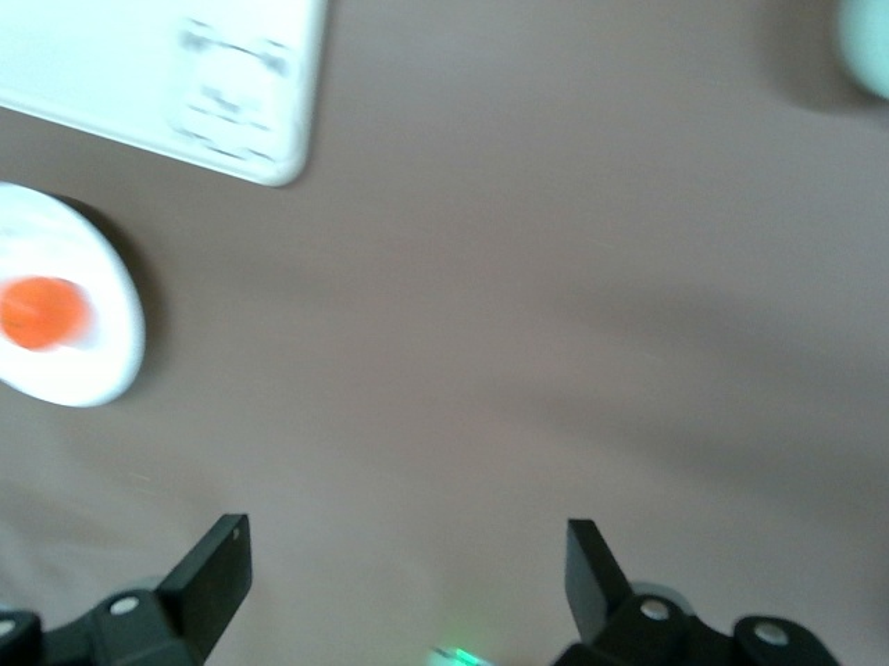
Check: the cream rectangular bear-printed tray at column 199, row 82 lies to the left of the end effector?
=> yes
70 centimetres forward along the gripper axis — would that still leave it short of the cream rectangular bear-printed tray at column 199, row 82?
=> no
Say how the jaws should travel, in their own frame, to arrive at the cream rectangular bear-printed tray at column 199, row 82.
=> left: 19.7 centimetres / up: 23.9 centimetres / forward: 31.9 centimetres
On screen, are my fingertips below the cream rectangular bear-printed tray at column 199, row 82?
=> yes
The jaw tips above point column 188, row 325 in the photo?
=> no
